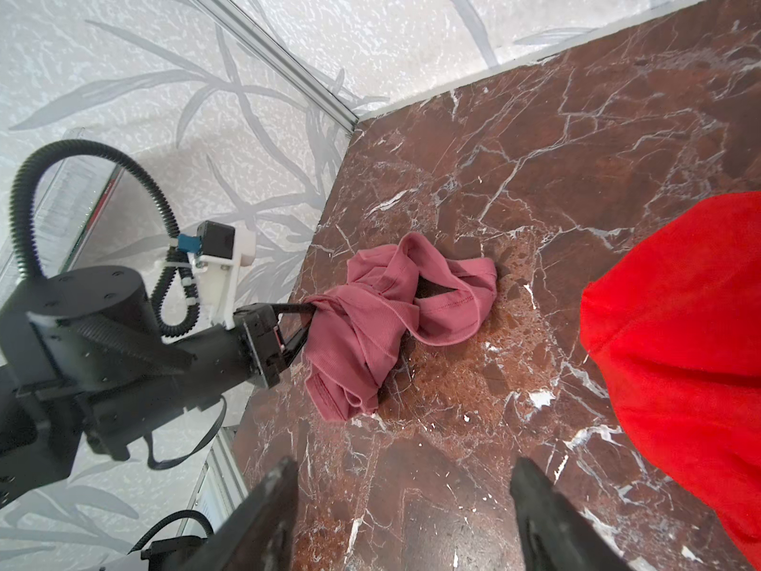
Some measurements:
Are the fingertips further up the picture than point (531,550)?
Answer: Yes.
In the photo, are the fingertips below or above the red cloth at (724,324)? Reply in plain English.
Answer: In the photo, the fingertips are below the red cloth at (724,324).
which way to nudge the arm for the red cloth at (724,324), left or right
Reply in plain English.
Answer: I'm going with right.
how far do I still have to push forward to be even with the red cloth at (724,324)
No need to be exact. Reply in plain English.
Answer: About 7 cm along the axis.
